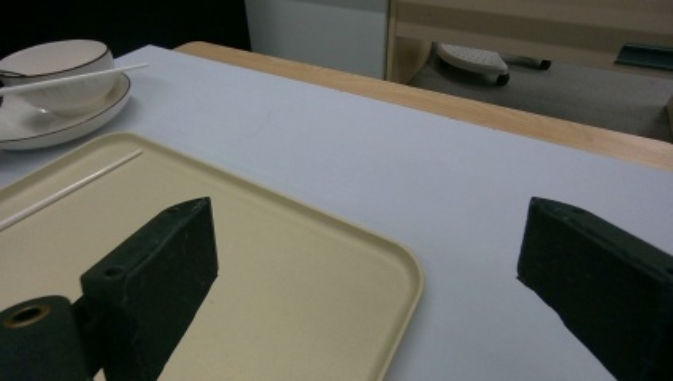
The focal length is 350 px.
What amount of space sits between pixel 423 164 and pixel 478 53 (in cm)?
160.2

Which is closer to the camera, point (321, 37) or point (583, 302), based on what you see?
point (583, 302)

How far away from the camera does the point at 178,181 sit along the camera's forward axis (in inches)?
12.88

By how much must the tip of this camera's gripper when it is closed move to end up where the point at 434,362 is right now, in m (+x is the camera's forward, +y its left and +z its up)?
(0.090, -0.049, -0.093)

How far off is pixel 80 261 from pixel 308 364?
0.196 meters

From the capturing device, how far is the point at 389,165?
338 millimetres

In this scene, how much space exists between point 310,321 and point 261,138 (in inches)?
8.71

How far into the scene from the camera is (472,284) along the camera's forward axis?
239mm

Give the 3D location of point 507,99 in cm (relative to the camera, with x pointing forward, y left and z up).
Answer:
(150.3, -75.4, 40.5)

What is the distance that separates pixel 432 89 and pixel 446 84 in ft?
0.263

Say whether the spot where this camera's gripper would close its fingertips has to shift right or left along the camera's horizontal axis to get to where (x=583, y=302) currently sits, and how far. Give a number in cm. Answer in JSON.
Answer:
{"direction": "right", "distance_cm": 4.6}

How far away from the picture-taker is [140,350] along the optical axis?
61mm

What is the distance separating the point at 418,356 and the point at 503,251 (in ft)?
0.357

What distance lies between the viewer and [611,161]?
0.336m

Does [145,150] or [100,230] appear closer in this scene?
[100,230]

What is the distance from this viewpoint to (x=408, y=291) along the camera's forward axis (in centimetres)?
23.3

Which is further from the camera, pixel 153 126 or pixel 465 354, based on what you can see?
pixel 153 126

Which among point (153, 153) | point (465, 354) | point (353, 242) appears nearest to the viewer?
point (465, 354)

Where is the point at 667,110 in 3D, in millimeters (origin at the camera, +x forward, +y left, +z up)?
(1398, -1355, 331)

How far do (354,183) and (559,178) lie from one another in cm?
19.0

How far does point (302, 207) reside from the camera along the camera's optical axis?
28.4 centimetres

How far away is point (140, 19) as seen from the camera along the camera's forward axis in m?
1.229

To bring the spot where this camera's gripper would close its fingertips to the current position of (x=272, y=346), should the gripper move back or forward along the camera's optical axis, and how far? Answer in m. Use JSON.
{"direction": "forward", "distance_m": 0.098}

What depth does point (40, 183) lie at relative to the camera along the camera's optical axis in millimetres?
331

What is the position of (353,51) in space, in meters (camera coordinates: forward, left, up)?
(1.469, -0.077, 0.598)

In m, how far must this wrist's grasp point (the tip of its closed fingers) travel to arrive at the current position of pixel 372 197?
0.194

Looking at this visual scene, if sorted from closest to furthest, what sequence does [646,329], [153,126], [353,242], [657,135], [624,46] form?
1. [646,329]
2. [353,242]
3. [153,126]
4. [624,46]
5. [657,135]
